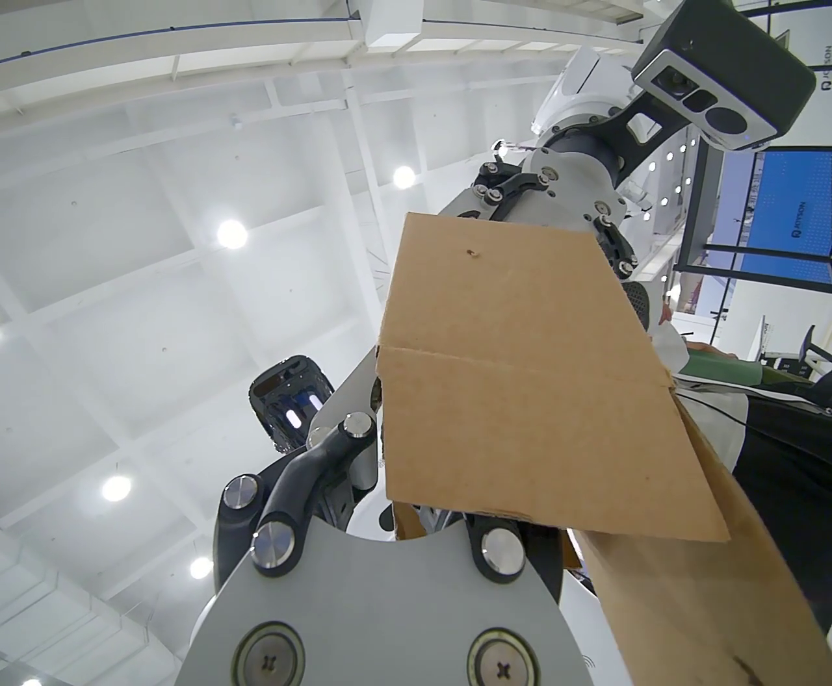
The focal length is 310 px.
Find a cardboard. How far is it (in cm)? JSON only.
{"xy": [527, 386], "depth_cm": 7.2}
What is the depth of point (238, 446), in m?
4.34
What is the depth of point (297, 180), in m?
3.65
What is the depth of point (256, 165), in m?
3.43
